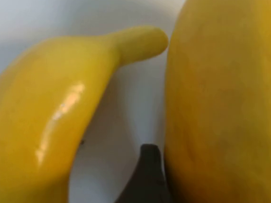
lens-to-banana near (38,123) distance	8.3 cm
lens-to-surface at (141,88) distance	13.4 cm
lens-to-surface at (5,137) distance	8.0 cm
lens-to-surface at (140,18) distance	13.3 cm
